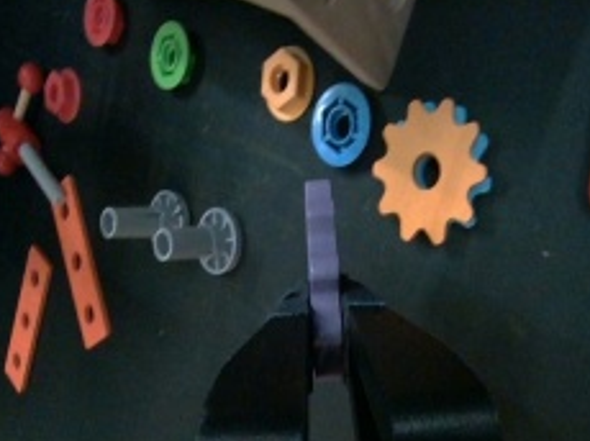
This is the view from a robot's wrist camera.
**Scanning the picture left to right like English text, which would you reach first, the purple gear at x=324, y=221 or the orange gear at x=437, y=139?**
the purple gear

**A person facing toward the camera: which side of the hex nut at x=288, y=78 is the orange gear at x=437, y=139 on for them, right or left?**
left

**A rangefinder aimed at the hex nut at x=288, y=78 accidentally measured the purple gear at x=324, y=221 instead. Is the resulting reading for the hex nut at x=288, y=78 too high or too low?**
too low

**Suppose a laser rangefinder on the camera measures both. Which reflection returns later, the orange gear at x=437, y=139 or the purple gear at x=324, y=221?**
the orange gear

